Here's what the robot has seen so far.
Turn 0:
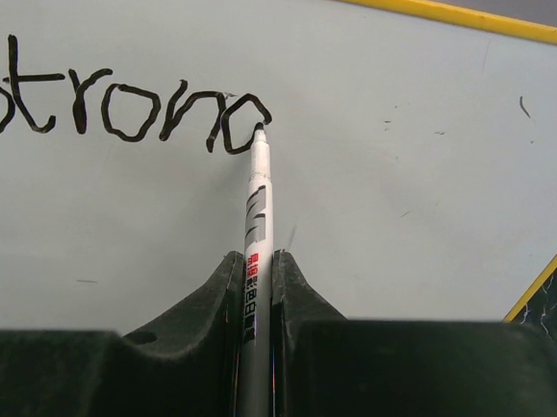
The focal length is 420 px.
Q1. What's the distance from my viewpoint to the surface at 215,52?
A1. 6.4 inches.

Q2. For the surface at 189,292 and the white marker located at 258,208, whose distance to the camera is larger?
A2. The surface at 189,292.

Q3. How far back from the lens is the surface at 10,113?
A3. 6.8 inches.

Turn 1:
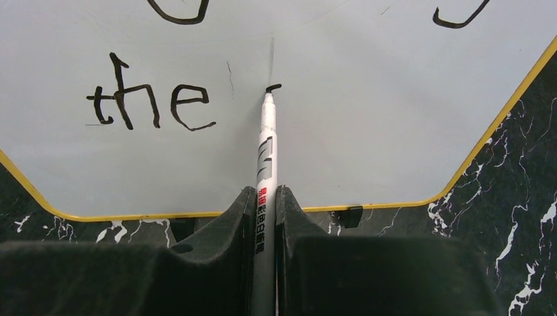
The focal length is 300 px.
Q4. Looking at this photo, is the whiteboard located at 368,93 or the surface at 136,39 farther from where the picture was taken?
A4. The whiteboard located at 368,93.

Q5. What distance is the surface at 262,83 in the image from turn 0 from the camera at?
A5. 6.7 inches.

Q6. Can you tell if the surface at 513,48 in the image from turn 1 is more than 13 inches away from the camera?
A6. No.

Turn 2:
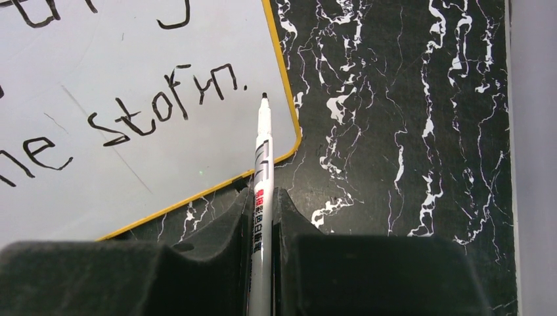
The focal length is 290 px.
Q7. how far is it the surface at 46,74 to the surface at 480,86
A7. 19.2 inches.

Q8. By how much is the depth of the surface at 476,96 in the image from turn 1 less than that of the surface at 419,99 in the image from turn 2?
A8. 7.7 inches.

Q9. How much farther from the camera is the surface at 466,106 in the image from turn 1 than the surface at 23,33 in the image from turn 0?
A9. 1.7 inches.

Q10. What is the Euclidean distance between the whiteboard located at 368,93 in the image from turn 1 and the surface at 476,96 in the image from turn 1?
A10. 2.9 inches.

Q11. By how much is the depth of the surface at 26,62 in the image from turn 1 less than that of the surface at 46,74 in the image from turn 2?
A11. 1.9 inches.

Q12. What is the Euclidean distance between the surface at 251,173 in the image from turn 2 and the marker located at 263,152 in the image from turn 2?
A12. 6.8 inches.

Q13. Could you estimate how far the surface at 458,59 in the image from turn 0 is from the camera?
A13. 6.6 inches.

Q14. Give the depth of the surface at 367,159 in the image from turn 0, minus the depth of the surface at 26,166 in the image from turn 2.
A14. -1.6 inches.

